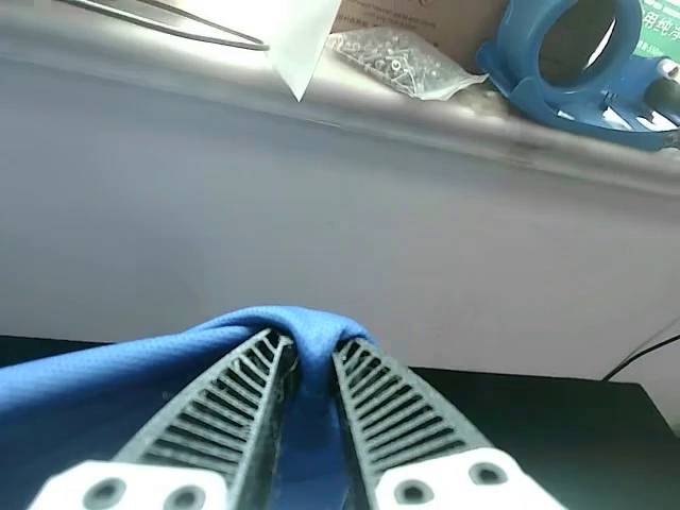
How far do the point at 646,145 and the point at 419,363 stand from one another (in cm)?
26.9

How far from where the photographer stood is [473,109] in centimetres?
30.0

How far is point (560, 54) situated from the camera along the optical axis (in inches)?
12.88

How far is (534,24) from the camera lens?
0.29 metres

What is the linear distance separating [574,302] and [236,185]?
0.32 meters

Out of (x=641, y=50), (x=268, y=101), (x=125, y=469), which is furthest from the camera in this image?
(x=641, y=50)

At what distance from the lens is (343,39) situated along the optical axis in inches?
11.83

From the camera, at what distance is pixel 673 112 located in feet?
1.13

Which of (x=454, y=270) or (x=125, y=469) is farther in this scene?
(x=454, y=270)

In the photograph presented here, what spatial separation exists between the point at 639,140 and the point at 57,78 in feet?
1.20

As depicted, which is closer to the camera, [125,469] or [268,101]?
[125,469]

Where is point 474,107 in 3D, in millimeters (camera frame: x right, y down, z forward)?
(87, -88, 303)

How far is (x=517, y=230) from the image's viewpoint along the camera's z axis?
37.2cm

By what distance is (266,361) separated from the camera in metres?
0.11

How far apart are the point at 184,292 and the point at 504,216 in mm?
253

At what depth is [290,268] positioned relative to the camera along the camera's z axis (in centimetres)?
37.5

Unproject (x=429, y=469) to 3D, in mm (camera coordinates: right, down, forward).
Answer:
(15, 35, 77)

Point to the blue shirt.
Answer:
(128,371)
